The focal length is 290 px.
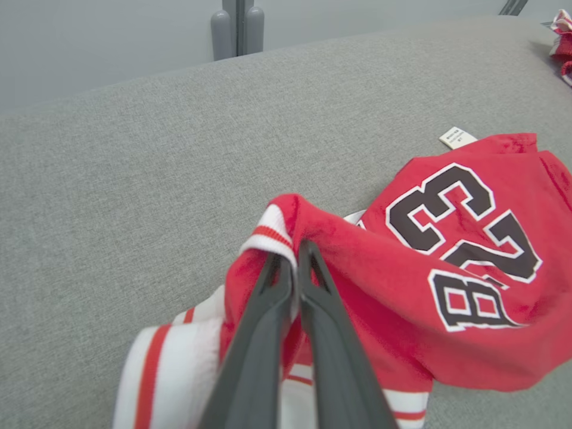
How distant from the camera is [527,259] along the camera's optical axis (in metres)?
0.187

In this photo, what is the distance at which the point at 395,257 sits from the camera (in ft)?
0.395

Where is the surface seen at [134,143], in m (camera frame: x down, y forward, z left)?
(-0.059, 0.250, 0.127)

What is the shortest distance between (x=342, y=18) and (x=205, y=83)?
1.858 feet

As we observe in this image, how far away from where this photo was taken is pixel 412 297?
0.120 metres

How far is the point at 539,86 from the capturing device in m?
0.360

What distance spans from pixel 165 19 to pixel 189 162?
0.437 m

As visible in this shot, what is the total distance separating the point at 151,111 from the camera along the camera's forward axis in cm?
27.1

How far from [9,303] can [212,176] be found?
15.2 centimetres

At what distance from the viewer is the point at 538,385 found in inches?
7.88

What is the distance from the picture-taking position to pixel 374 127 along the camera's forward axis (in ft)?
0.913

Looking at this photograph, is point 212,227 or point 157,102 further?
point 157,102

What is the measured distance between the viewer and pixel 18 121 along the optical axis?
257mm

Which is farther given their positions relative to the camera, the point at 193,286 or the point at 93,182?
the point at 93,182

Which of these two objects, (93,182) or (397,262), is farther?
(93,182)

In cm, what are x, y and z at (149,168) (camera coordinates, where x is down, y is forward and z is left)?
(-3.6, 23.8, 10.9)

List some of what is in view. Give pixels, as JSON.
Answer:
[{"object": "jersey", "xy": [456, 262]}]

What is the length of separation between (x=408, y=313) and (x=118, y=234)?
0.192m
